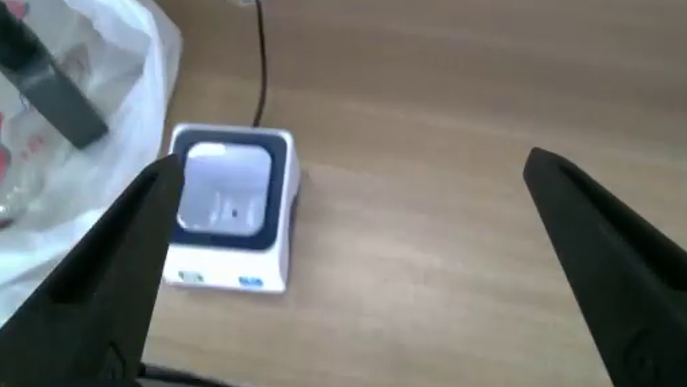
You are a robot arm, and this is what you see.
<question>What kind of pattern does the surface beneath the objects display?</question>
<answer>The surface displays a light brown wood-grain pattern.</answer>
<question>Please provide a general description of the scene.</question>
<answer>A white device with a dark-framed, recessed window rests on a light brown wooden surface, with a dark cable running behind it. A translucent white plastic bag with red markings lies at the left. Two black gripper fingers extend into view from the left and right sides.</answer>
<question>From the camera, how far is the scanner at [228, 211]? Round it.</question>
<answer>31 centimeters</answer>
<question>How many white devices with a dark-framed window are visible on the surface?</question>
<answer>There is one such device visible on the surface.</answer>
